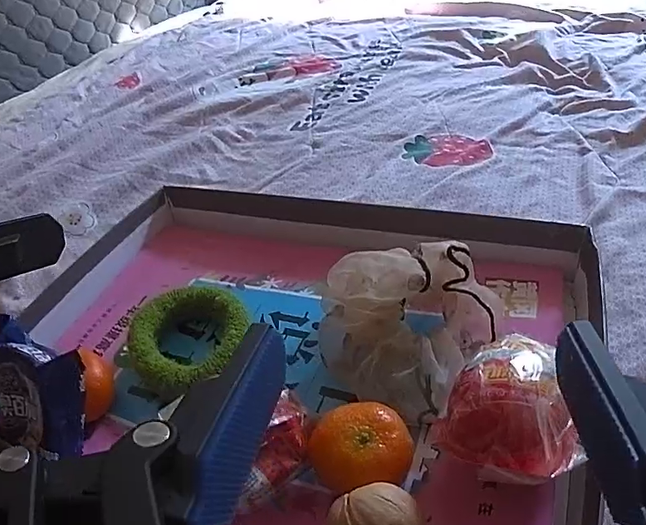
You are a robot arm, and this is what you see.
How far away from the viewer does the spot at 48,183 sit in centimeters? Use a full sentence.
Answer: The range from the camera to the spot at 48,183 is 43.5 centimetres.
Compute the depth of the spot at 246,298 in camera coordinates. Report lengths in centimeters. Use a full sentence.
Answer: The spot at 246,298 appears at a camera distance of 30.4 centimetres.
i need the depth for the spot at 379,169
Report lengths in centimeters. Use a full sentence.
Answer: The camera's distance to the spot at 379,169 comes out to 40.5 centimetres.
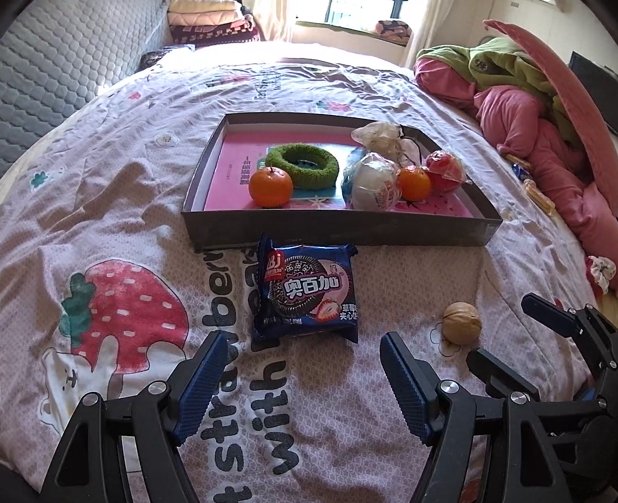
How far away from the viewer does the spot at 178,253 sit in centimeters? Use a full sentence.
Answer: The range from the camera to the spot at 178,253 is 17.7 centimetres.
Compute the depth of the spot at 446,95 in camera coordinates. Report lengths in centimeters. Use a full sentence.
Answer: The spot at 446,95 appears at a camera distance of 73.7 centimetres.
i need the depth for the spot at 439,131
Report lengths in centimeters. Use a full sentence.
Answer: The camera's distance to the spot at 439,131 comes out to 46.0 centimetres.
